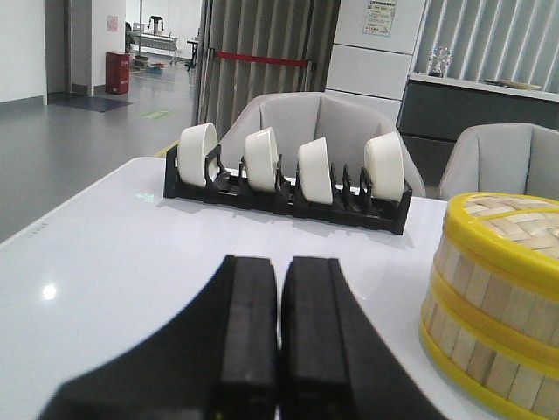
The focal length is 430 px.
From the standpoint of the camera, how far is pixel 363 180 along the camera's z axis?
78.5 cm

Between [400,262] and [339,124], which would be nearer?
[400,262]

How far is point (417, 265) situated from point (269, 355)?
573 millimetres

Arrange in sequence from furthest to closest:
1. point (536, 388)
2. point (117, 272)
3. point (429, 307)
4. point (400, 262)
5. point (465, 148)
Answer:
point (465, 148) > point (400, 262) > point (117, 272) > point (429, 307) > point (536, 388)

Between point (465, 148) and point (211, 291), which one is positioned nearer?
point (211, 291)

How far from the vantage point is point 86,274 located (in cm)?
47.9

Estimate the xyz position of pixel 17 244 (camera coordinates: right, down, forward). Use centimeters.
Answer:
(-31.5, 6.5, 51.9)

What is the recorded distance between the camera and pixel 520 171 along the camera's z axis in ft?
3.579

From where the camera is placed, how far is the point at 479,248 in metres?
0.362

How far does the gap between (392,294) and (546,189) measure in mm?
772

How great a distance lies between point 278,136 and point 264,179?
1.192 feet

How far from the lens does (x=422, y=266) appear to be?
2.000ft

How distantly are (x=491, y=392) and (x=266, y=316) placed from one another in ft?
1.165

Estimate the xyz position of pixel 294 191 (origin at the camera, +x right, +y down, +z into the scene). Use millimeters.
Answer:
(25, 1, 740)

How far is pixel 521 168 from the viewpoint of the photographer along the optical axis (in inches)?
43.03

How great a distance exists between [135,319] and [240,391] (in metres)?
0.382

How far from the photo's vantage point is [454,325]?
0.388 metres

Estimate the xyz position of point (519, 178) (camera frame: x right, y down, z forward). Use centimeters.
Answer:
(60.2, -2.9, 108.8)

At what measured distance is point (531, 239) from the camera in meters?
0.353

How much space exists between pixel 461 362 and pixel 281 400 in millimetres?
359

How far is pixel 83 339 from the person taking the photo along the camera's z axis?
382 millimetres

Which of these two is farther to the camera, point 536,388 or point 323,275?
point 536,388

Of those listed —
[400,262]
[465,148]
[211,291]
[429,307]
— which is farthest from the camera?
[465,148]
